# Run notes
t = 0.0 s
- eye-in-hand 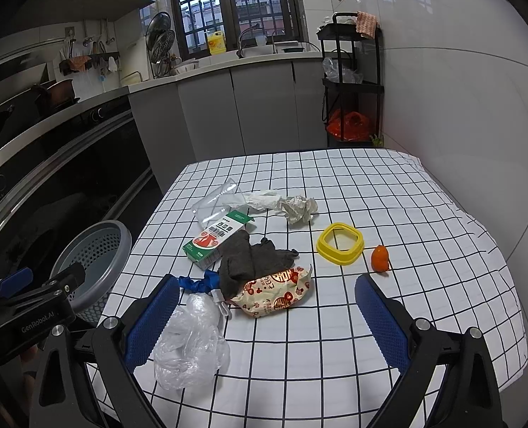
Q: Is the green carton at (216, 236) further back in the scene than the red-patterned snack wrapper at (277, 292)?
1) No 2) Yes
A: 2
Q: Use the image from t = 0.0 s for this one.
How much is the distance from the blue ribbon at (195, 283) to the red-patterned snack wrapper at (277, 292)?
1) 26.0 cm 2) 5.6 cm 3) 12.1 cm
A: 3
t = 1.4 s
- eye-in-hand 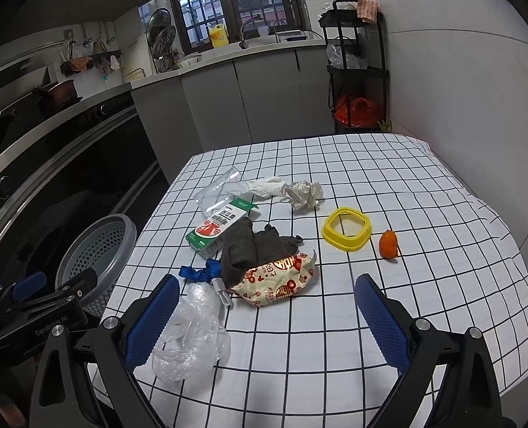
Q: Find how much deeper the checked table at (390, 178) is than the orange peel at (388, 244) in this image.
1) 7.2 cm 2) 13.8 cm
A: 2
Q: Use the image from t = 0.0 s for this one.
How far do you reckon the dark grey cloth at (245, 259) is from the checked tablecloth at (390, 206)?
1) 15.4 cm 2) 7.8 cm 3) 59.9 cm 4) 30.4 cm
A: 4
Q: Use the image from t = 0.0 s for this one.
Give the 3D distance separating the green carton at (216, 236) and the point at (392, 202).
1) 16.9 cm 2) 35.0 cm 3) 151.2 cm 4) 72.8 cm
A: 2
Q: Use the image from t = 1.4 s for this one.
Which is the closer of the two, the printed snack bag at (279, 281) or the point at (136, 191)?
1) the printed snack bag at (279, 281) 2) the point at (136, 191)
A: 1
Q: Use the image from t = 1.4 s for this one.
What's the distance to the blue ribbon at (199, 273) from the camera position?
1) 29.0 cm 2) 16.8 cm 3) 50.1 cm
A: 1
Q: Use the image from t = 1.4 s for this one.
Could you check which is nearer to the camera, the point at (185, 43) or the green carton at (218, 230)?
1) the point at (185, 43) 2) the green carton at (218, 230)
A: 2
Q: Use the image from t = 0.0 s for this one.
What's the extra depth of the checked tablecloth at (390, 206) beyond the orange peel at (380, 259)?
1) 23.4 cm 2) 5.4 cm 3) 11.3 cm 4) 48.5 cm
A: 3
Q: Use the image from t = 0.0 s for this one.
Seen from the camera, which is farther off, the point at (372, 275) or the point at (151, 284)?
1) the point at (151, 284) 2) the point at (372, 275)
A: 1
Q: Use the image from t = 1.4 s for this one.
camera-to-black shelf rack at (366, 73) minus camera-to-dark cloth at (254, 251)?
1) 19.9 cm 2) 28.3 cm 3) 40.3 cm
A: 3
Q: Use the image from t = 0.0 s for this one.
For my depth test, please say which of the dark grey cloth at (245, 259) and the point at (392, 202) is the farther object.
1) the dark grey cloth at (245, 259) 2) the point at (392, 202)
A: 2
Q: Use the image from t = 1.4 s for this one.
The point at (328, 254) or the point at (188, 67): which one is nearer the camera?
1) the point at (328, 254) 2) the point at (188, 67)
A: 1
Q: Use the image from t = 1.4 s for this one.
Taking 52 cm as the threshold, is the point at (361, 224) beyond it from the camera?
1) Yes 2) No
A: 2
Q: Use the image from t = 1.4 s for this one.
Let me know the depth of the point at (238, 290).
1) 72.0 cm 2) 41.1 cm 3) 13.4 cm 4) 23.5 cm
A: 4
